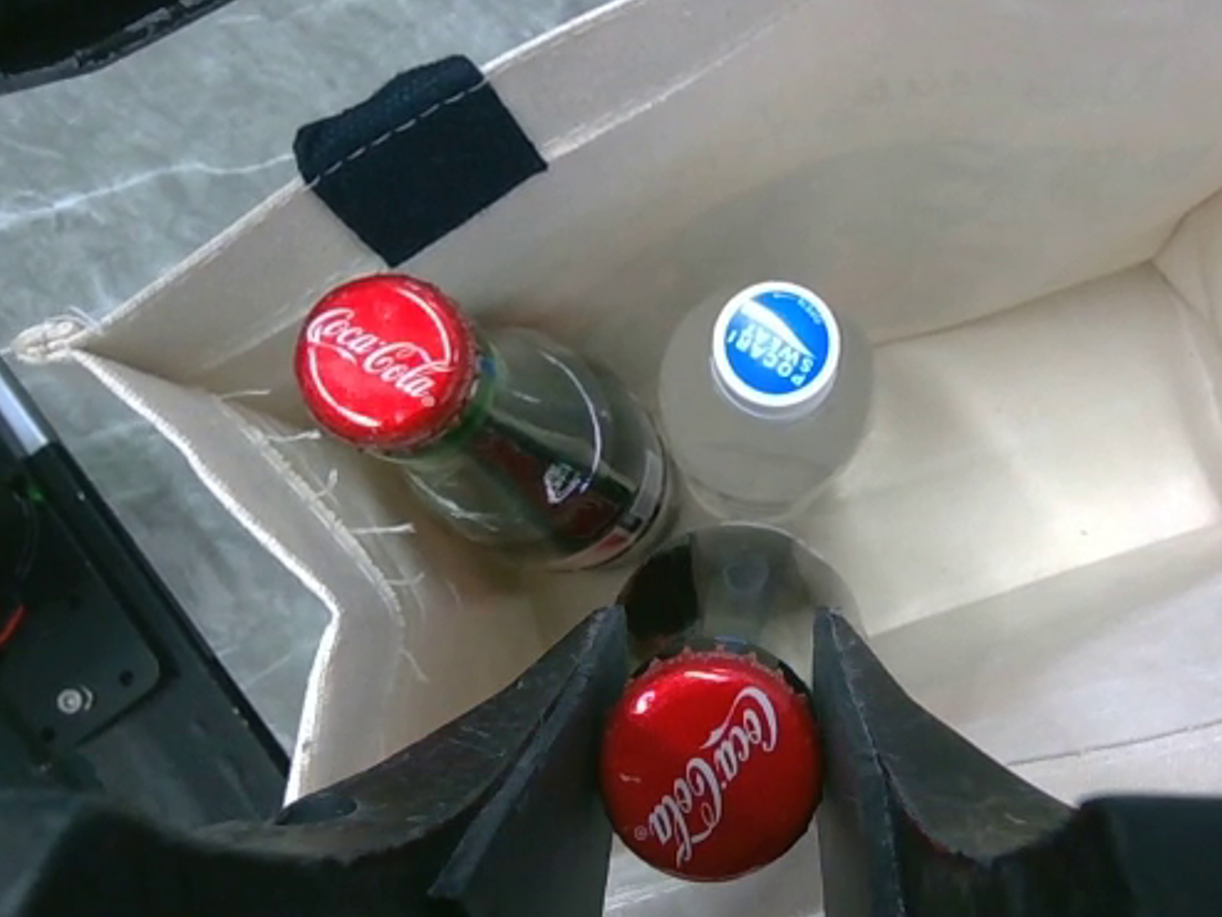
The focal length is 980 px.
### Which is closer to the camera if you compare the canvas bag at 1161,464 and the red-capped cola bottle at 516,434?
The red-capped cola bottle is the nearer one.

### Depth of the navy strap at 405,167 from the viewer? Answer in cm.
I'd say 18.1 centimeters.

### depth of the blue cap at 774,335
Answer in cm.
22.5 centimeters, roughly.

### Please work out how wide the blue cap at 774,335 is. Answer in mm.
Around 29 millimeters across.

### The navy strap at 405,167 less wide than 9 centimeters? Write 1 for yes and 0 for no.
1

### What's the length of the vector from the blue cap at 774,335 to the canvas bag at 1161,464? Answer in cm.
My estimate is 27.4 centimeters.

